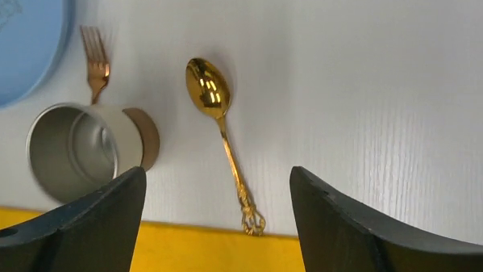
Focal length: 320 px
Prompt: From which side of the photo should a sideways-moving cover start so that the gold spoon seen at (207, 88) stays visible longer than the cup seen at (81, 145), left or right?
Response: Left.

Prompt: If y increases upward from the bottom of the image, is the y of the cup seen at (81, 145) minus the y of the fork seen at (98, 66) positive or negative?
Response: Negative.

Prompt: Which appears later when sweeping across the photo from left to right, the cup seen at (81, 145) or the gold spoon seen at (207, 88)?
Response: The gold spoon.

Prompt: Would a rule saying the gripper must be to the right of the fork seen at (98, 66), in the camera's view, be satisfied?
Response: Yes.

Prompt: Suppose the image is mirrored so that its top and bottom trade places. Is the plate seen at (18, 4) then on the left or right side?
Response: Left.

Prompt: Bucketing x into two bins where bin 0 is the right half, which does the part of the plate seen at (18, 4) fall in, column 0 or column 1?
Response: Column 1.

